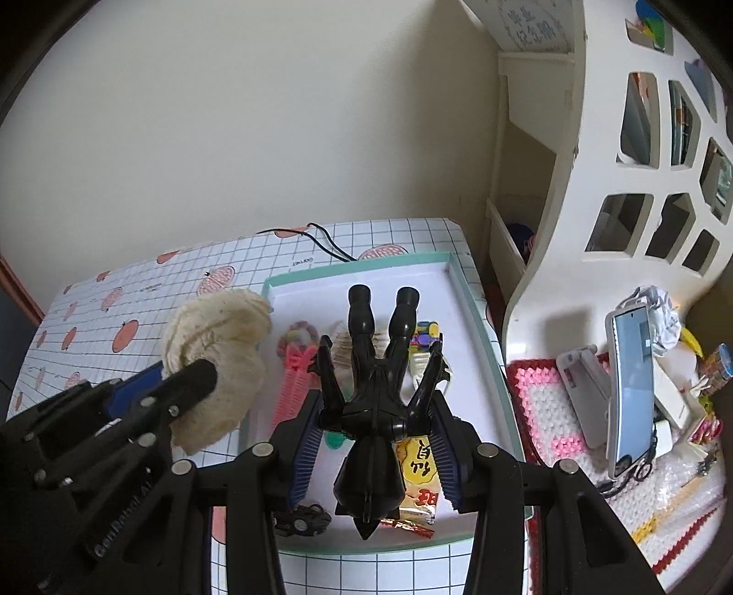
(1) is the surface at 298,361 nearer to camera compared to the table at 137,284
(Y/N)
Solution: Y
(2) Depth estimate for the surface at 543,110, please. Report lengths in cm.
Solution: approximately 20.2 cm
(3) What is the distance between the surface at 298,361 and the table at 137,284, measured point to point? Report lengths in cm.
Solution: approximately 46.5 cm
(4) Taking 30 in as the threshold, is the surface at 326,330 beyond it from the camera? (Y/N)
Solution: N
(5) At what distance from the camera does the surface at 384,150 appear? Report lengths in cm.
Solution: approximately 39.9 cm
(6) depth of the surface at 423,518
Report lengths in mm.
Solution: approximately 169 mm
